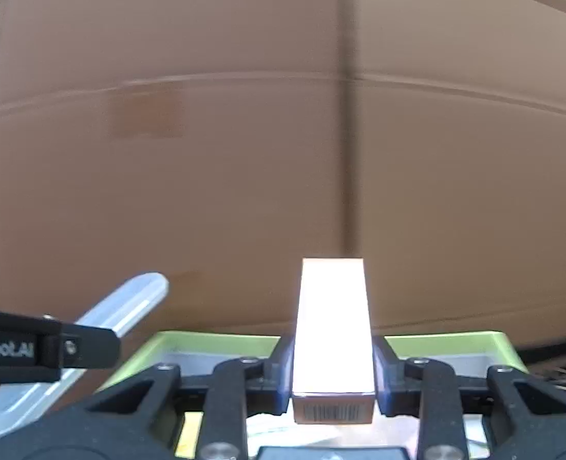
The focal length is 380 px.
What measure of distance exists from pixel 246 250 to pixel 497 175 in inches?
9.40

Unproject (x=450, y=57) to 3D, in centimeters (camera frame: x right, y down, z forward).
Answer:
(14.5, -16.0, 30.0)

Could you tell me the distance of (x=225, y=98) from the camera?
0.288 metres

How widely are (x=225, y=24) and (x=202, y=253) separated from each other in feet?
0.609

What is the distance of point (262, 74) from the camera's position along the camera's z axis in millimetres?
290

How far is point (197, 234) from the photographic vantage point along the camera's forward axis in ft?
0.972

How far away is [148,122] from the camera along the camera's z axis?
28.2 cm

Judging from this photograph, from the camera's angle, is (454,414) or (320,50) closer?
(454,414)

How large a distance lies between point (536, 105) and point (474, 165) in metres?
0.106

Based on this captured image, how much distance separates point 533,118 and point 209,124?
305 millimetres

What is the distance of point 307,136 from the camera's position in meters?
0.300

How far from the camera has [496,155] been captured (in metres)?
0.315

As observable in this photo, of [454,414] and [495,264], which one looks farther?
[495,264]

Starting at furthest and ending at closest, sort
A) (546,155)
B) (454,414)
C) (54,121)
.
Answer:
(546,155) > (54,121) > (454,414)

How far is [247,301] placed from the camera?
306 mm

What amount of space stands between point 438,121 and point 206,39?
0.206 m

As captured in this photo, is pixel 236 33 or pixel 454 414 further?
pixel 236 33

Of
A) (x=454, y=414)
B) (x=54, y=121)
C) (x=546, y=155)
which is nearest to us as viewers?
(x=454, y=414)

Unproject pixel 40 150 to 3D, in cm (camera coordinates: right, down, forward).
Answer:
(-20.2, -7.0, 26.9)

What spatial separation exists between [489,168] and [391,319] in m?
0.169

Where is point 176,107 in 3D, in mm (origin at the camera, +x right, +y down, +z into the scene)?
(-84, -97, 284)

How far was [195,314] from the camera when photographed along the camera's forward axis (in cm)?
30.1

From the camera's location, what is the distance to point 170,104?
0.283 meters
